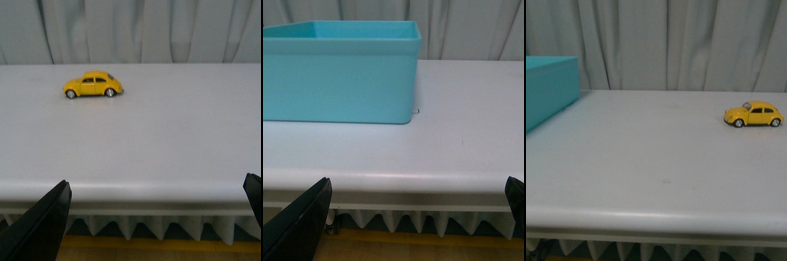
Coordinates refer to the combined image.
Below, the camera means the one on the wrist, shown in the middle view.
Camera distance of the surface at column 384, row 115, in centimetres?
about 30.5 cm
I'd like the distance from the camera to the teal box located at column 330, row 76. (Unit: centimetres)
about 27.1 cm
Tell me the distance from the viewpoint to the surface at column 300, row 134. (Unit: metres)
about 0.293 m
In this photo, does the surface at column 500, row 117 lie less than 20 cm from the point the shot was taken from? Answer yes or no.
no
